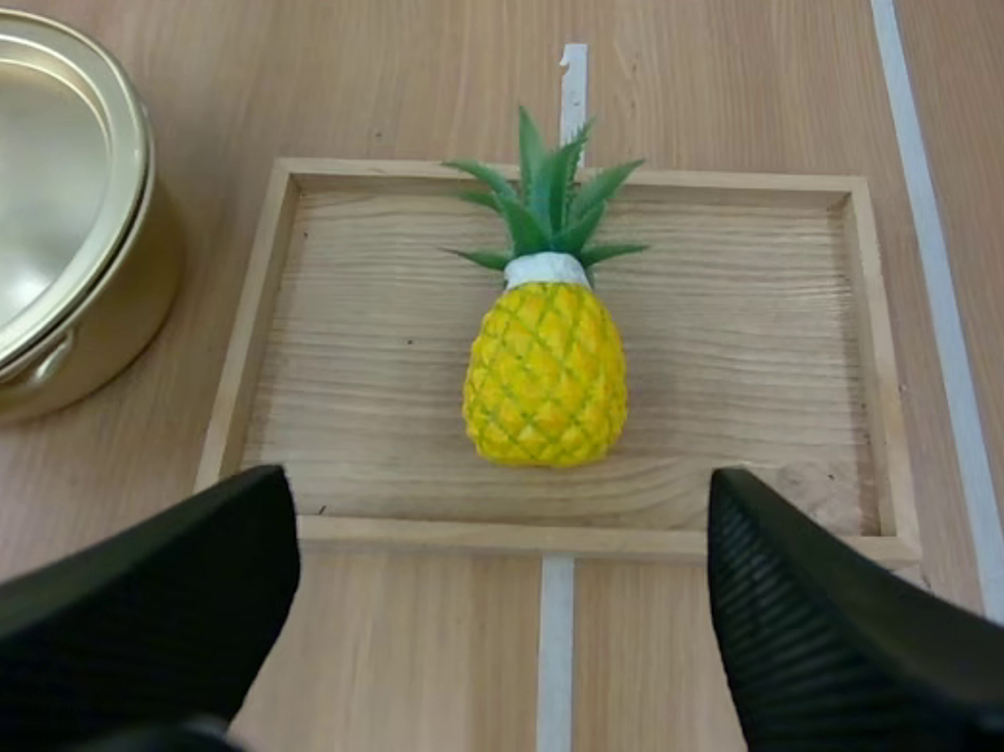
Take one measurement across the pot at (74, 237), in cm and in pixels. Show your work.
Actual size ≈ 14.4 cm
Edges: (74, 29), (74, 401)
Apparent size = 401 - 29 = 372 px
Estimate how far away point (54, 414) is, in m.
0.299
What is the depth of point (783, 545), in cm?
8.6
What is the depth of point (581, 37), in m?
0.386
